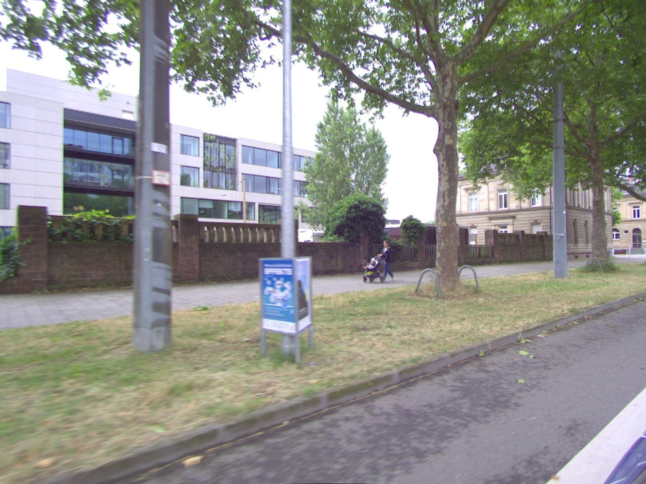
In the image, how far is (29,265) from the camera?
12.0 metres

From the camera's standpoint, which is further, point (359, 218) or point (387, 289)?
point (359, 218)

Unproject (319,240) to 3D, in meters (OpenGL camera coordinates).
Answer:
(-0.16, 0.09, -19.58)

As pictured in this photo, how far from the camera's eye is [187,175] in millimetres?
52017

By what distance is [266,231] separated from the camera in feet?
57.7

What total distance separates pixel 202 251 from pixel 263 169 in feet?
140

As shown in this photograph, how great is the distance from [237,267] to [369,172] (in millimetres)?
22167

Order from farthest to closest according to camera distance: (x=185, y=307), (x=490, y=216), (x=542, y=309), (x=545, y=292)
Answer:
(x=490, y=216), (x=545, y=292), (x=185, y=307), (x=542, y=309)

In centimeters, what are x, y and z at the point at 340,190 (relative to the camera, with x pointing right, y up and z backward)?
(159, 446, -3604)

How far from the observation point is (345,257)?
20.2 m

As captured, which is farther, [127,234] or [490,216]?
[490,216]

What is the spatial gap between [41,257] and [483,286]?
44.4 ft

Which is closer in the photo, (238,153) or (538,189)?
(538,189)

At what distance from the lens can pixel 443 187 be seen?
10.8 m

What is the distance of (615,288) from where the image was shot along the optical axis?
1159cm

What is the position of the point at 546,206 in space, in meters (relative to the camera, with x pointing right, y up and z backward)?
(22.92, 3.52, -40.57)

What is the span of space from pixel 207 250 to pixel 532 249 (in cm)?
2897

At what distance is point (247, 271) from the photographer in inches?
658

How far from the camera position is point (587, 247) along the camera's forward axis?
140 feet

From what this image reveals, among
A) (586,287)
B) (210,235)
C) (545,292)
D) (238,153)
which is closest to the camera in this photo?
(545,292)

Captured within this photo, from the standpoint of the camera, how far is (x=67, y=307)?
9.37 m

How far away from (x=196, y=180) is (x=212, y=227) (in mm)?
37979

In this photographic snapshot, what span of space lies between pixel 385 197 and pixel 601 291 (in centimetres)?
2769
